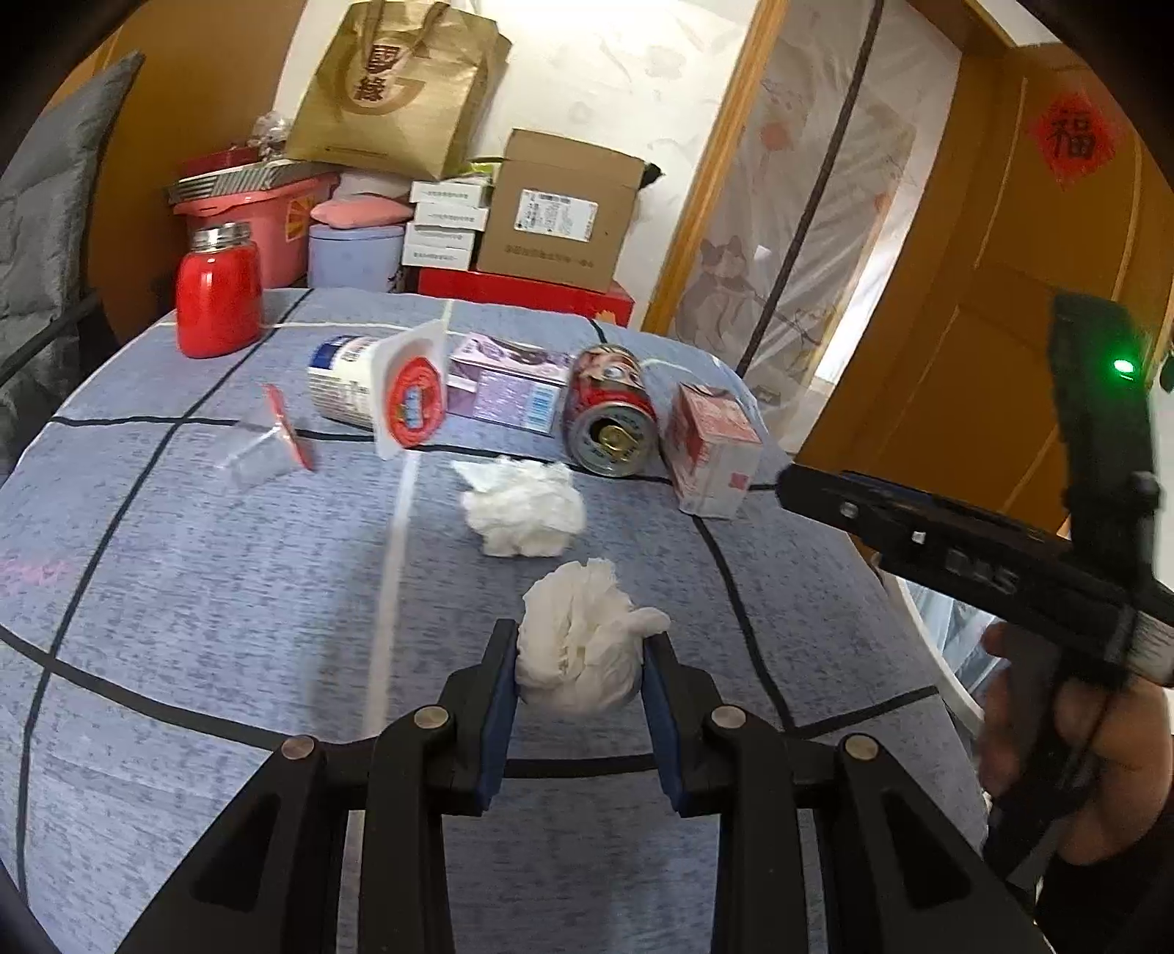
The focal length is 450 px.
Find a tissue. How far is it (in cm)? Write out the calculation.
Location: (523, 508)
Endpoints: (464, 512), (582, 501)
Size in the image = √((582 - 464)² + (512 - 501)²) = 119 px
True size ≈ 4.9 cm
Distance from the camera = focal length × true size / size in the image = 450 × 4.9 / 119 = 18.5 cm
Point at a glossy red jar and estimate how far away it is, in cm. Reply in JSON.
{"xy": [221, 316], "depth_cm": 23.4}
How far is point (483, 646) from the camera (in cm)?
15.5
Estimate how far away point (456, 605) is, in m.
0.165
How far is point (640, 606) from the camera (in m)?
0.191
